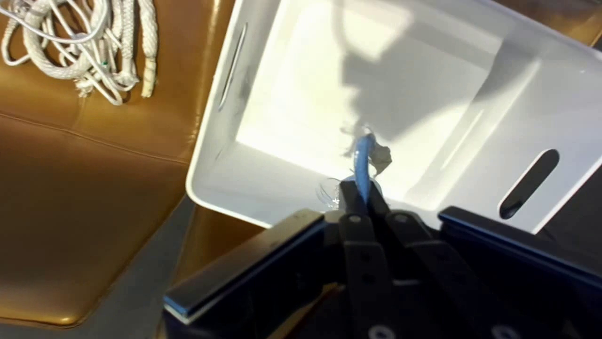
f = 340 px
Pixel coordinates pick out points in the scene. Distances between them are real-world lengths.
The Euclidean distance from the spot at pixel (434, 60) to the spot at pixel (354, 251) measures 0.42 metres.
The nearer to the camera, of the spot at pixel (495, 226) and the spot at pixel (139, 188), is the spot at pixel (495, 226).
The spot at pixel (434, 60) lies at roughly 0.46 metres from the camera.
